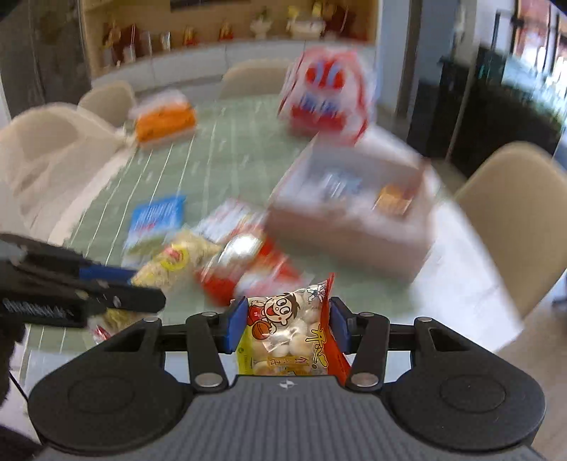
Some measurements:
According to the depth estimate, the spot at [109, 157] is 22 in from the camera.
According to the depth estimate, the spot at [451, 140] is 80 in from the camera.
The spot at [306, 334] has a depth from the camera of 5 in.
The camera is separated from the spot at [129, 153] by 22 in.
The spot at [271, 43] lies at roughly 45 in from the camera.
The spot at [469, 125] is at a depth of 70 in.
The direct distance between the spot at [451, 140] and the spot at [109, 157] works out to 103 in.
